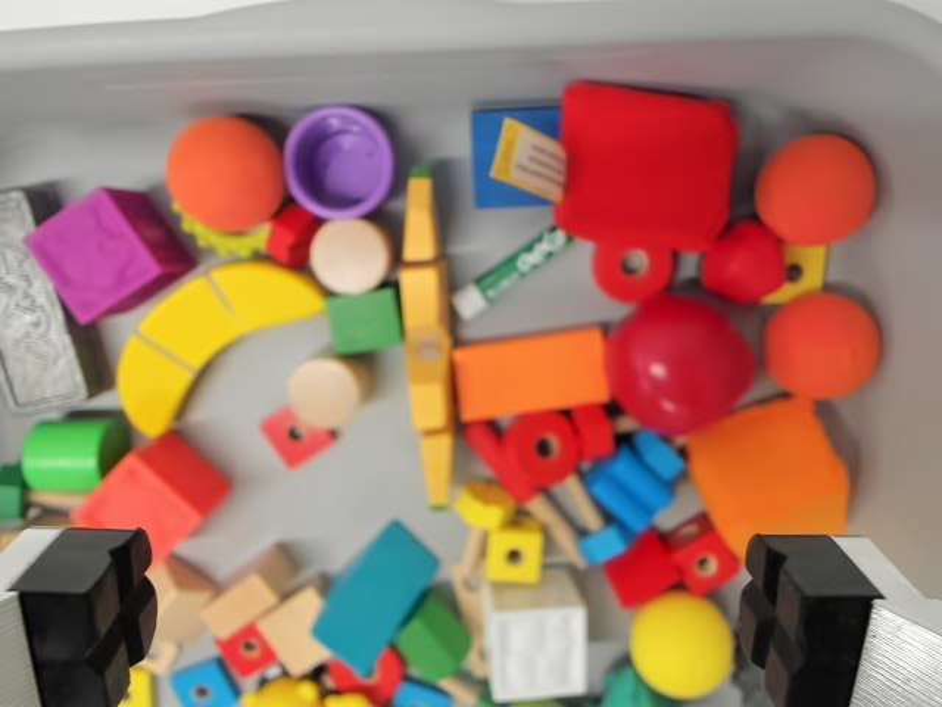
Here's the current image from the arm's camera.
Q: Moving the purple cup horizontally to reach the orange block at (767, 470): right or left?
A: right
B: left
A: A: right
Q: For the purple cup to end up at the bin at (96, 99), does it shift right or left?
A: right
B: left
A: B: left
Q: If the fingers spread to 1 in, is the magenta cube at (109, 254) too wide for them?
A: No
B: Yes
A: B: Yes
